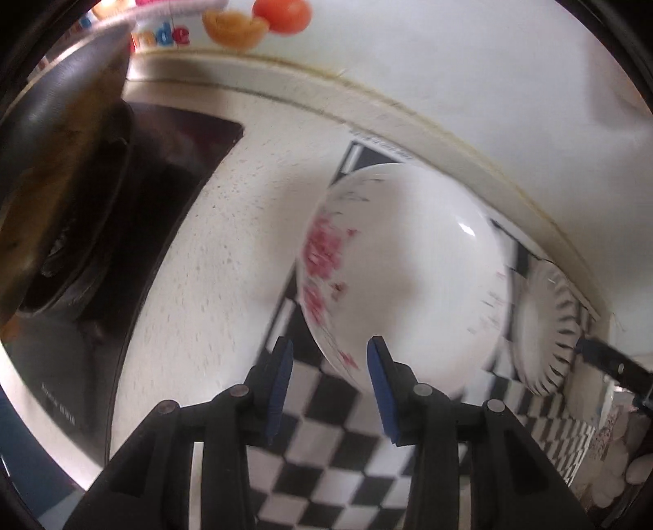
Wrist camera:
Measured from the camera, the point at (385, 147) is 222 millimetres away.
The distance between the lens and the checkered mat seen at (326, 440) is 159 millimetres.
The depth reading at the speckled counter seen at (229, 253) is 172 millimetres.
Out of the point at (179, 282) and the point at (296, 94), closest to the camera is the point at (179, 282).
